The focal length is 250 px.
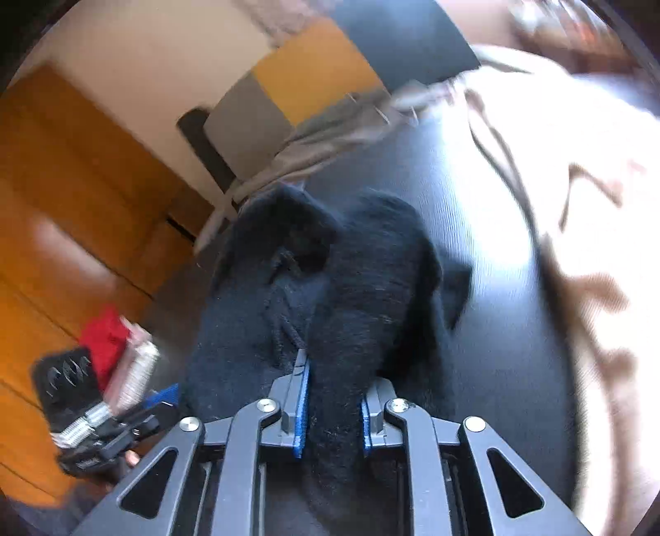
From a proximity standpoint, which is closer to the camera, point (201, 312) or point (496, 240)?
point (496, 240)

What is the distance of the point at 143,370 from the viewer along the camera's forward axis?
46.4 centimetres

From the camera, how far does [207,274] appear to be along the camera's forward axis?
0.519 meters

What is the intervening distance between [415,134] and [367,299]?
1.132 ft

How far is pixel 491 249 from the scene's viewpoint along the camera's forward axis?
163 mm

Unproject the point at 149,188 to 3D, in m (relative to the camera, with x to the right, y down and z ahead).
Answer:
(-1.052, -0.589, 1.130)

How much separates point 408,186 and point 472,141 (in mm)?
111

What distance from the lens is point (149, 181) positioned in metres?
1.132

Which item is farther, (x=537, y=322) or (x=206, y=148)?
(x=206, y=148)

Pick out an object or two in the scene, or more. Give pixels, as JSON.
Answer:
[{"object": "garment", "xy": [363, 280]}]

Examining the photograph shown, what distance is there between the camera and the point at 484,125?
0.217 metres

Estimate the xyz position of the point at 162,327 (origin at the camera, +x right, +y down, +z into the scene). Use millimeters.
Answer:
(-449, 105, 573)

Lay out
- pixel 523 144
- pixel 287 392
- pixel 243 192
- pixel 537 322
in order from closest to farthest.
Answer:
pixel 287 392 < pixel 537 322 < pixel 523 144 < pixel 243 192

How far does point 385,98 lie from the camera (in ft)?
2.155

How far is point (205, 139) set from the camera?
1001 millimetres

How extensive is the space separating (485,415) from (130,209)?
5.080 feet

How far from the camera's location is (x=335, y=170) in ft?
1.321

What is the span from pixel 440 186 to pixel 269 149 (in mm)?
942
